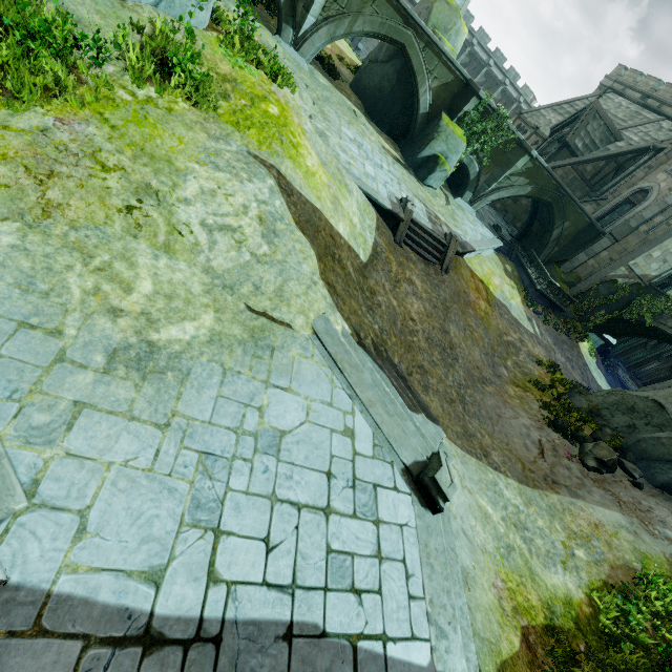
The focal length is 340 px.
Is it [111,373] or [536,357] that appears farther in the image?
[536,357]

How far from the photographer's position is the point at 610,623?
24.6 feet

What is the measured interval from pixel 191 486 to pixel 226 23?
14.3 metres

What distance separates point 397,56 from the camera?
774 inches

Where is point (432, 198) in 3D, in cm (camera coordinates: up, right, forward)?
(791, 555, 1941)

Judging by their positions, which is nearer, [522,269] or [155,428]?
[155,428]

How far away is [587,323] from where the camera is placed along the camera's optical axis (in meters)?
27.3

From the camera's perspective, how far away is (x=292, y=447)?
201 inches

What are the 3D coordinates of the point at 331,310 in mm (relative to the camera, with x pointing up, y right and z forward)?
(582, -107, 7605)

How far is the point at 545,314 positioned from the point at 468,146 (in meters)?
13.2

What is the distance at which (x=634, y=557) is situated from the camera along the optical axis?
8992mm

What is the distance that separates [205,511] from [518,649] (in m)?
6.30

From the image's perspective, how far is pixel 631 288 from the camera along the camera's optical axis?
2588 cm

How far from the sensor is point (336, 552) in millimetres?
4621

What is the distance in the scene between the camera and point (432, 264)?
15.8 m

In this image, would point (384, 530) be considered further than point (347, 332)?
No

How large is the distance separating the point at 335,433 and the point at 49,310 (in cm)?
434

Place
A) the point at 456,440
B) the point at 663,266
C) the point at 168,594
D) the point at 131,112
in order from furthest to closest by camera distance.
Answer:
the point at 663,266 > the point at 456,440 > the point at 131,112 > the point at 168,594

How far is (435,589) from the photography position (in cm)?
524

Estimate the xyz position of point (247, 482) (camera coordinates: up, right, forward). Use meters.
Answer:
(-1.92, -1.16, 4.41)

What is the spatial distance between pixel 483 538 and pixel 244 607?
6.07 metres

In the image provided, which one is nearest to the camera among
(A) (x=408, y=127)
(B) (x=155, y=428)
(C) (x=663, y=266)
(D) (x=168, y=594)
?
(D) (x=168, y=594)

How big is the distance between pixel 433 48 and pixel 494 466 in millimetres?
20498
